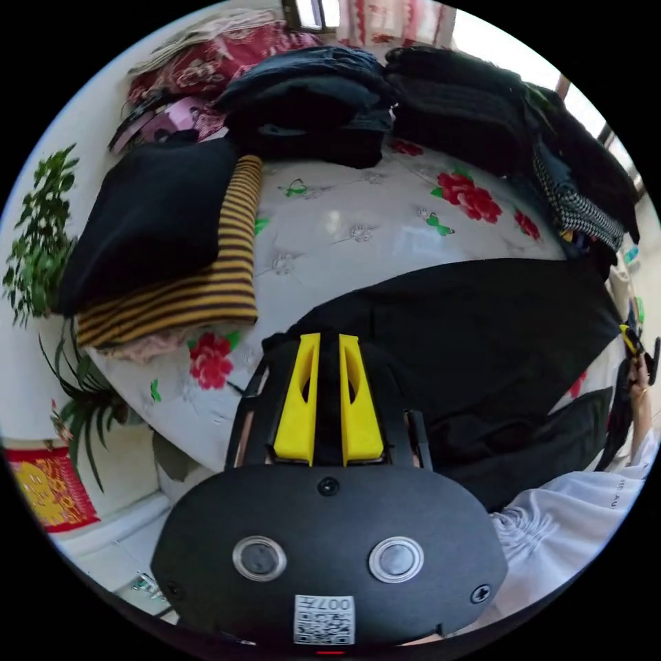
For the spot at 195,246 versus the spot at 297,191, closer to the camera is the spot at 195,246.
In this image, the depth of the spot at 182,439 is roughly 23 cm.
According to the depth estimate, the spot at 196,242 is 15 cm from the camera.
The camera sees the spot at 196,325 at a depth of 20 cm.
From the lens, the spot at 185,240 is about 14 cm away.
